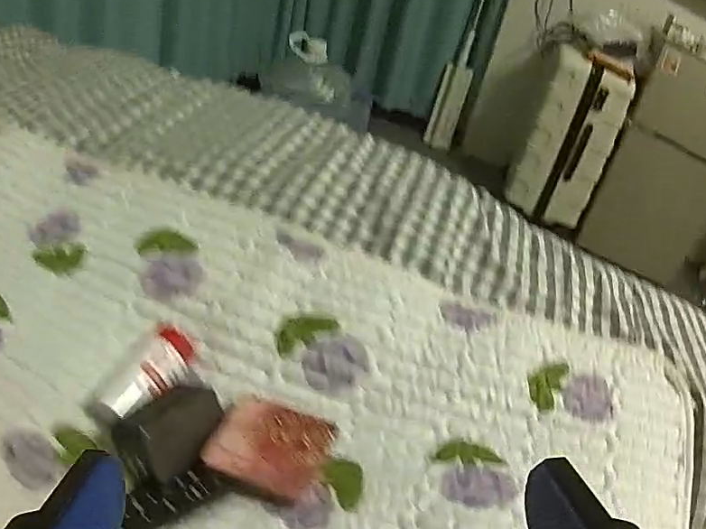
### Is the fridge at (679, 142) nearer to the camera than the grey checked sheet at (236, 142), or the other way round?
The grey checked sheet is nearer the lens.

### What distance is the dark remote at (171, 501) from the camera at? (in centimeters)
It's about 30.9 centimeters away.

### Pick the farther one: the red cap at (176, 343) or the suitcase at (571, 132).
The suitcase is deeper.

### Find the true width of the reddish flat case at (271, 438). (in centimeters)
Around 7.1 centimeters across.

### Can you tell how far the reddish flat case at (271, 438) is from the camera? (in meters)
Around 0.343 meters.

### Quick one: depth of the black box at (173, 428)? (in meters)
The camera is 0.319 meters from the black box at (173, 428).

